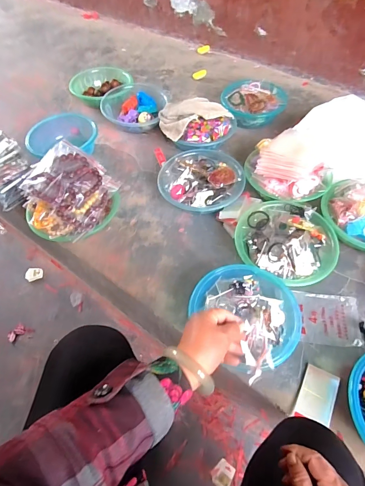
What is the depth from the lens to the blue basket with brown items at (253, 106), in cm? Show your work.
Opposite edges: (220, 101), (287, 101)
Real size across the line of sight: about 24.3 cm
Size in pixels = 287 - 220 = 67 px
Focal length: about 320 px
Distance = focal length * real size / size in pixels = 320 * 24.3 / 67 = 116.1 cm
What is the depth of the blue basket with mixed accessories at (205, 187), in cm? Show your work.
Opposite edges: (156, 182), (245, 182)
Real size across the line of sight: about 25.6 cm
Size in pixels = 245 - 156 = 89 px
Distance = focal length * real size / size in pixels = 320 * 25.6 / 89 = 92.0 cm
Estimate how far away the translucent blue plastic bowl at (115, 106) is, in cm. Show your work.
Opposite edges: (100, 102), (167, 102)
Real size across the line of sight: about 24.2 cm
Size in pixels = 167 - 100 = 67 px
Distance = focal length * real size / size in pixels = 320 * 24.2 / 67 = 115.6 cm
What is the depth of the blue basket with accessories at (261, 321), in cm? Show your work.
Opposite edges: (208, 272), (290, 356)
Real size across the line of sight: about 24.9 cm
Size in pixels = sqrt((290 - 208)^2 + (356 - 272)^2) = 117 px
Distance = focal length * real size / size in pixels = 320 * 24.9 / 117 = 68.1 cm
